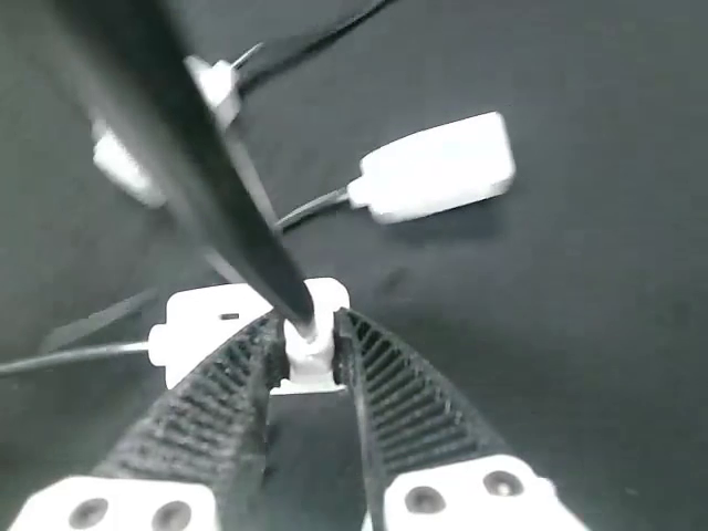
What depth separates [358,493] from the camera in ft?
0.598

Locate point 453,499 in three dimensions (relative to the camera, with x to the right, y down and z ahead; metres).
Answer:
(0.016, 0.036, 0.075)

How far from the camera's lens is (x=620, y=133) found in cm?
22.7

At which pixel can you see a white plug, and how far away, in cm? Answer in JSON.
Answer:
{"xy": [309, 344], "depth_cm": 12.0}

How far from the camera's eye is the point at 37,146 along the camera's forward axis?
8.89 inches

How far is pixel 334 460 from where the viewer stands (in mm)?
186

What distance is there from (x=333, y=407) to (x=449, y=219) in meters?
0.091

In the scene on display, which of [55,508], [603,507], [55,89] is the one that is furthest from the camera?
[55,89]

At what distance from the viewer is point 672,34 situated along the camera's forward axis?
0.800ft

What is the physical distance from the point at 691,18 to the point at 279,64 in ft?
0.672

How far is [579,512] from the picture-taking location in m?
0.180

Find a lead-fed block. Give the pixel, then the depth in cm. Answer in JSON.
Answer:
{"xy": [438, 165], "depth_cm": 19.6}

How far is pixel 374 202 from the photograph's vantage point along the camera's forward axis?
7.83 inches

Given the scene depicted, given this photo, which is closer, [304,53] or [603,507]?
[603,507]

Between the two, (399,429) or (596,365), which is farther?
(596,365)

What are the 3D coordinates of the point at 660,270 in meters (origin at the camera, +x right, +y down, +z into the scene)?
(0.129, 0.005, 0.207)

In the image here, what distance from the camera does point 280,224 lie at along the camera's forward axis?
214mm

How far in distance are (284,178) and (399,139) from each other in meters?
0.055

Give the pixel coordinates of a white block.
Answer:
[206, 328]
